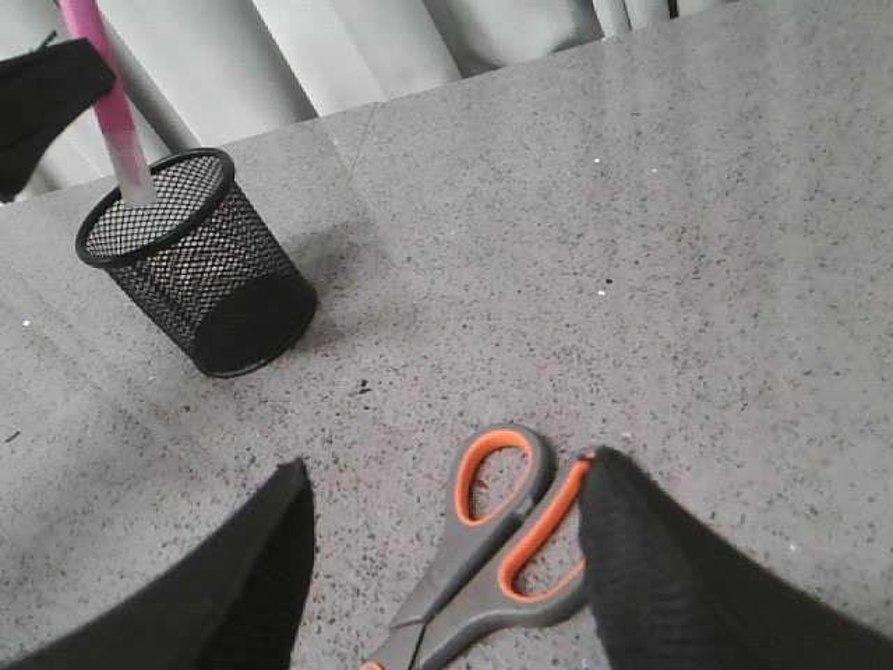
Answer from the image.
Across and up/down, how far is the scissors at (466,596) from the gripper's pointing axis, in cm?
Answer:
0.6cm right; 10.5cm down
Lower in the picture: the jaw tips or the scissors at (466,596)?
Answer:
the scissors at (466,596)
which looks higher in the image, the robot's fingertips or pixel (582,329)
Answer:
pixel (582,329)
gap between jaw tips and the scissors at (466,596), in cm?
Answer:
approximately 14.0cm
